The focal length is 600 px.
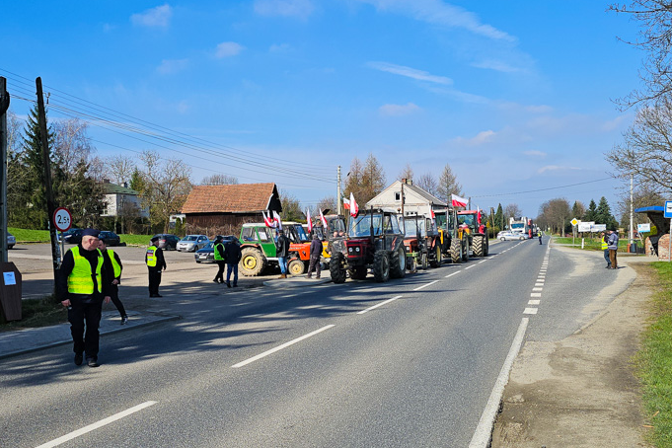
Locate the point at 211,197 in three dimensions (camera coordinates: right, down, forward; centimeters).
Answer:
(-1372, -291, 6677)

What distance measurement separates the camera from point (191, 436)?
17.7ft

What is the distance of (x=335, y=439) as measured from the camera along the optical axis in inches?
205

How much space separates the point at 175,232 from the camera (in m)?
74.8

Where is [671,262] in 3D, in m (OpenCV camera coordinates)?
(15.27, 1.78, 26.51)

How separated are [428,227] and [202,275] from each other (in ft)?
36.3

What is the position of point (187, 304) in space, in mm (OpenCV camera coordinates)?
(-4047, 2200, 16673)

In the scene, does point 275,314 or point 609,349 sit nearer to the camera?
point 609,349

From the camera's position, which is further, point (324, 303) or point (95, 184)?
point (95, 184)

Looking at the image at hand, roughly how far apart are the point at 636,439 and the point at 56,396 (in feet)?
19.9

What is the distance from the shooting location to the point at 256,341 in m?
10.1

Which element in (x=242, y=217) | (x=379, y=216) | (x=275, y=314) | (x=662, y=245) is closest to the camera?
(x=275, y=314)

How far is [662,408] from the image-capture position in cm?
559

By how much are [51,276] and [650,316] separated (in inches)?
1044

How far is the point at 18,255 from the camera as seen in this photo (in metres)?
42.1

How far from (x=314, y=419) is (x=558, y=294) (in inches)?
482

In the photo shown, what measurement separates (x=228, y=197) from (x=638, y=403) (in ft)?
205

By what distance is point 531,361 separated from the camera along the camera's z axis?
8.02 meters

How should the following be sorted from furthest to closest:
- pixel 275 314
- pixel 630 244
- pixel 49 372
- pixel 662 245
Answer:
pixel 630 244 → pixel 662 245 → pixel 275 314 → pixel 49 372

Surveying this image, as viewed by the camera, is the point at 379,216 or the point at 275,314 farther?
the point at 379,216

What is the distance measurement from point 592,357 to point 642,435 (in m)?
3.32

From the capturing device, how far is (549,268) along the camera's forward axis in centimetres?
2667

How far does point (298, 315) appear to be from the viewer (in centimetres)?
1323
